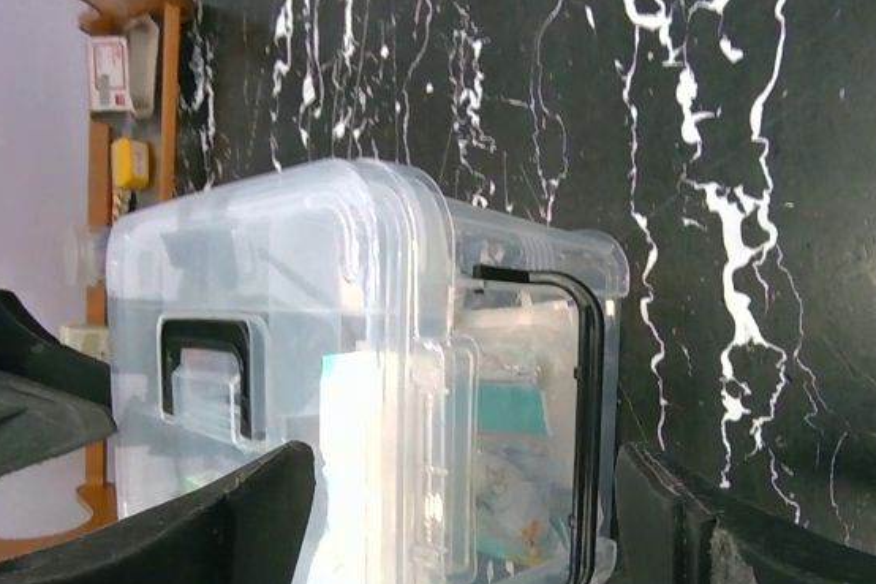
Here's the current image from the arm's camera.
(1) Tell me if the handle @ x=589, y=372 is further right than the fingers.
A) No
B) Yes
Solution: B) Yes
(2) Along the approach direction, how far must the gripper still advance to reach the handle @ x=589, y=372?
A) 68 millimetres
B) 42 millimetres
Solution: B) 42 millimetres
